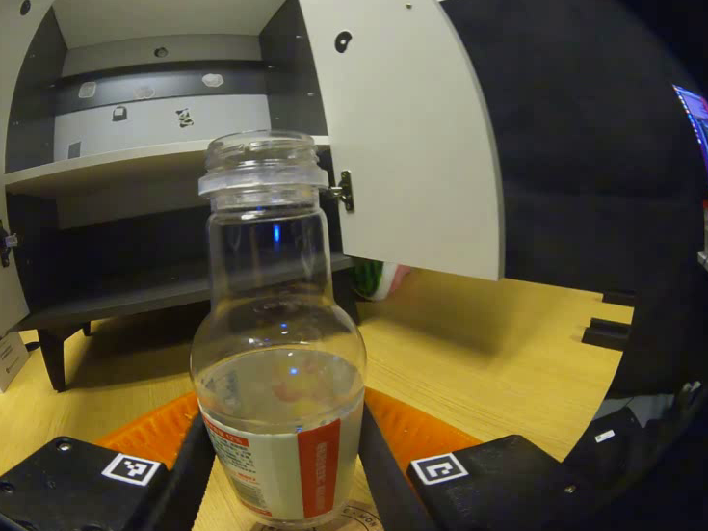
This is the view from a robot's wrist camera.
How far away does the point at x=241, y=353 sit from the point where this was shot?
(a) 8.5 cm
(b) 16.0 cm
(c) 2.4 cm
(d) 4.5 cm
a
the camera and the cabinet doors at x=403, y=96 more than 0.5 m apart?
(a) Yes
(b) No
b
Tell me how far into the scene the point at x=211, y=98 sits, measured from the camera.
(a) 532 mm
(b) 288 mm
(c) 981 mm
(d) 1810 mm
a
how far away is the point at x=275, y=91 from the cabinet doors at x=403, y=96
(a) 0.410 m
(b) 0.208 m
a
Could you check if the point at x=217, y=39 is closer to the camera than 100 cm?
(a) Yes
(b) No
a
